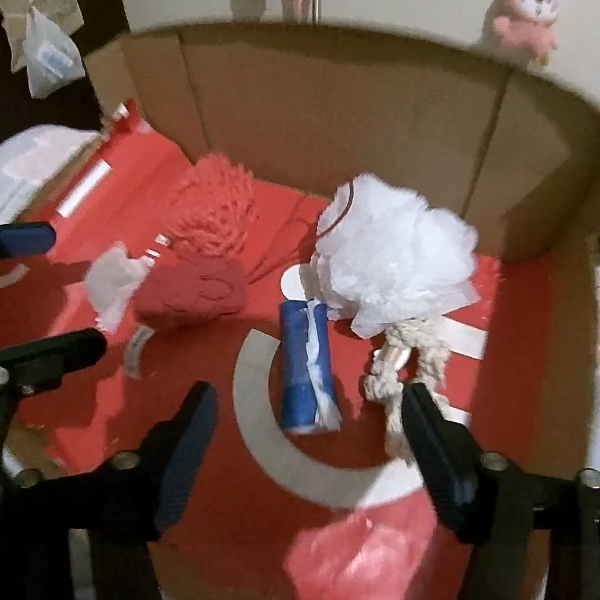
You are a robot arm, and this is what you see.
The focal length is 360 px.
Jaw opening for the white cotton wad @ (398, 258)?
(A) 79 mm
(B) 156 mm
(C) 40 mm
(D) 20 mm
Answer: A
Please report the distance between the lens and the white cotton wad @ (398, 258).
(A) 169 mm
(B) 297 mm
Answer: A
